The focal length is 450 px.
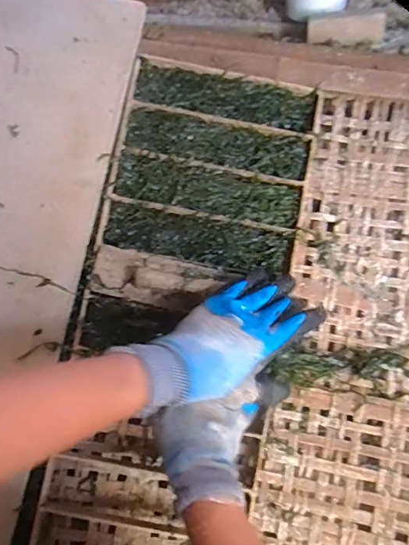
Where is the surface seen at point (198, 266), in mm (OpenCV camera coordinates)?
(-7, -7, 514)

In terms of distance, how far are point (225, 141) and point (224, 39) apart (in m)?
0.17

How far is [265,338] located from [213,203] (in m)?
0.19

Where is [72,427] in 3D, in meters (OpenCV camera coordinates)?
(-0.098, 0.116, 0.326)

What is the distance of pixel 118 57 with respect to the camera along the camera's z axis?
55.2 cm

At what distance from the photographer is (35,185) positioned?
52.9 cm

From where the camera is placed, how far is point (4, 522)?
1.619ft

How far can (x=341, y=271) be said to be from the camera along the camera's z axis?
0.54 metres

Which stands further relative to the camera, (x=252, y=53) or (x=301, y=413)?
(x=252, y=53)

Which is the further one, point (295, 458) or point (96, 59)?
point (96, 59)

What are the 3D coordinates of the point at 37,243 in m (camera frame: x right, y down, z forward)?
(-0.194, -0.033, 0.516)

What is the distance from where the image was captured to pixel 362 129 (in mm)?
560

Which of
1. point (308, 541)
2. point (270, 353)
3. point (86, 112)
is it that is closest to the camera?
point (270, 353)

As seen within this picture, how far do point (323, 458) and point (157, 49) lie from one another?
535mm

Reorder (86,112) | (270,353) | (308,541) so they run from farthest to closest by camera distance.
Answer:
(86,112) → (308,541) → (270,353)

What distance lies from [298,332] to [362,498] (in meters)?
0.22

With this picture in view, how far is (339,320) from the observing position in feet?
1.74

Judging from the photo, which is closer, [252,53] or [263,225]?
[263,225]

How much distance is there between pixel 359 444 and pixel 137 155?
420 mm

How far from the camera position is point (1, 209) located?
1.730 ft

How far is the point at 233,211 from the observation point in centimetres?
53.0

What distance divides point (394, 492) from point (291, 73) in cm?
50.8

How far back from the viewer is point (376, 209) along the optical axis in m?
0.55
